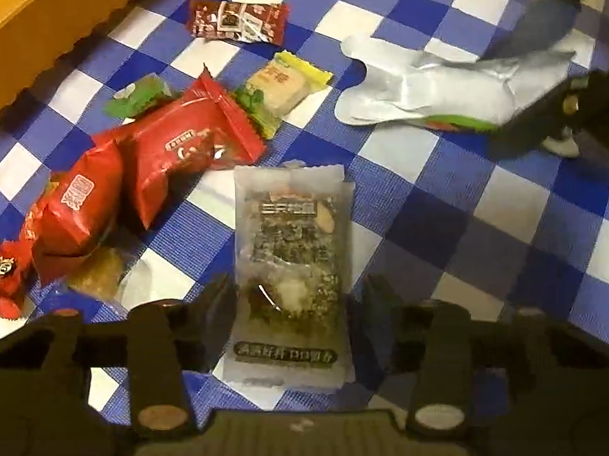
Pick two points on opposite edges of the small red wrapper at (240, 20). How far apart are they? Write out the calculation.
Actual span ≈ 5.2 cm
Edges: (188, 15), (285, 25)
Span in the image = sqrt((285 - 188)^2 + (25 - 15)^2) = 98 px
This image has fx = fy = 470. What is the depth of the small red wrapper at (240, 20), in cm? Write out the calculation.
Depth = focal length * actual span / span in the image = 470 * 5.2 / 98 = 24.9 cm
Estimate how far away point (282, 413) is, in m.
0.062
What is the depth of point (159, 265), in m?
0.189
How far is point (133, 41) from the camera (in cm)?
25.1
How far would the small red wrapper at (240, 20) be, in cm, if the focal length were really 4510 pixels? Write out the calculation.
Depth = focal length * actual span / span in the image = 4510 * 5.2 / 98 = 239.3 cm
